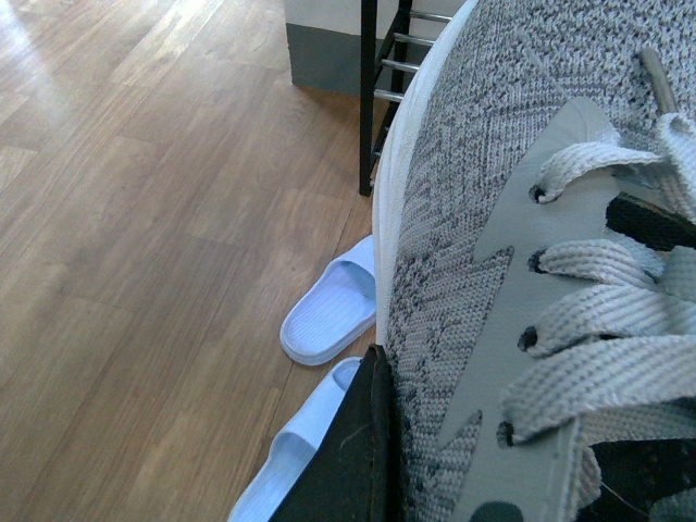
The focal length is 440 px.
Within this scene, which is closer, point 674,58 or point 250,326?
point 674,58

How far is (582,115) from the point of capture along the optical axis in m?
0.09

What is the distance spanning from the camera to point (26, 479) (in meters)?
0.51

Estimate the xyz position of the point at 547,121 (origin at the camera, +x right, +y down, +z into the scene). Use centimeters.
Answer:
(4.0, -2.9, 8.6)

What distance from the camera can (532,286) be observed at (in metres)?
0.07

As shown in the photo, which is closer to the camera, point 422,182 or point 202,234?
point 422,182

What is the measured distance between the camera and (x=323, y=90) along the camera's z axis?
875mm

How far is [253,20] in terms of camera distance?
1034mm

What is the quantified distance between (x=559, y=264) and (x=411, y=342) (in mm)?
29

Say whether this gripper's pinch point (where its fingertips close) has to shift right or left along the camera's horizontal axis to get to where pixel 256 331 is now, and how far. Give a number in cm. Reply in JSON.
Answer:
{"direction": "left", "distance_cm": 13.5}

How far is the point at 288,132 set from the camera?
808mm

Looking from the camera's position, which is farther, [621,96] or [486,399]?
[621,96]

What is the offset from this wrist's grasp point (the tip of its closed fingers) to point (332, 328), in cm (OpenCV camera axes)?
(-2.9, 5.9, 46.6)

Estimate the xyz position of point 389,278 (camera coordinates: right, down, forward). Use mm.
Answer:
(10, 3, 102)

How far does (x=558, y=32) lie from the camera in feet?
0.32

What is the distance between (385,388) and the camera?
81 millimetres

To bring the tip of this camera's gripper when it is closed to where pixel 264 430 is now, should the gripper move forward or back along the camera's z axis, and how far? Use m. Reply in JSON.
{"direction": "forward", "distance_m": 0.431}

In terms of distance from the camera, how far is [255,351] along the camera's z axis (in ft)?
1.91

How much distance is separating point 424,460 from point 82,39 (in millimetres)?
1259

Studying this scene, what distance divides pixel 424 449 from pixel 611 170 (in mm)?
58

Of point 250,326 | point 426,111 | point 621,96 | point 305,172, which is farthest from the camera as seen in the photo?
point 305,172

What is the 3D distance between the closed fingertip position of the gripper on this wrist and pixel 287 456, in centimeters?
43.4

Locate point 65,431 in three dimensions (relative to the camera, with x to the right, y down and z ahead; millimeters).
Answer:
(-353, 205, 539)

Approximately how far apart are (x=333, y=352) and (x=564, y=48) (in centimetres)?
50.4

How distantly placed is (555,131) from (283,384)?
522mm

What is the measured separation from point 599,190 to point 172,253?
66.6cm

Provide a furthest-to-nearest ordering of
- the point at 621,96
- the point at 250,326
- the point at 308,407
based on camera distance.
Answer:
the point at 250,326 > the point at 308,407 > the point at 621,96
